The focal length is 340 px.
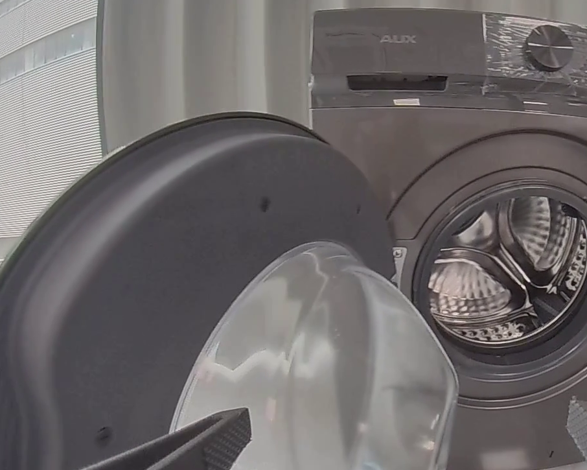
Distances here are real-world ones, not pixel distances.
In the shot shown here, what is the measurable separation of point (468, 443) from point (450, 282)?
1.147 ft

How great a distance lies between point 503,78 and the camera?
321mm

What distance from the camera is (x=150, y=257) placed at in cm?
13.3

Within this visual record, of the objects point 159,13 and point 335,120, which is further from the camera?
point 159,13

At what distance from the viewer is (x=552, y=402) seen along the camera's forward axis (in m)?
0.43

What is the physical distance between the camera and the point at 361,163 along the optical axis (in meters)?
0.41

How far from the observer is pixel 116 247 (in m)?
0.12

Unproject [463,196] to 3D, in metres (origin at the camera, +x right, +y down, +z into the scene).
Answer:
(0.214, -0.052, 0.391)

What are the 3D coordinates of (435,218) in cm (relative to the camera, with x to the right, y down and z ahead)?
(18.2, -2.2, 41.1)

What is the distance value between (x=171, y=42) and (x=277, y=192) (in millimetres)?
831

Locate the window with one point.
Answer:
(2, 70)

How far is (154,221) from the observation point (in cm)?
13.4

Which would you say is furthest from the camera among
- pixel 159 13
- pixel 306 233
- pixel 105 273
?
pixel 159 13

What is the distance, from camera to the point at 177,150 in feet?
0.51

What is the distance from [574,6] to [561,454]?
3.561ft

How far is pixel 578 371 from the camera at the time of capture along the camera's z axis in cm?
40.7

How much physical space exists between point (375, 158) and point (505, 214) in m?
0.41

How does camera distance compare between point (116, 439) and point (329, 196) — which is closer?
point (116, 439)
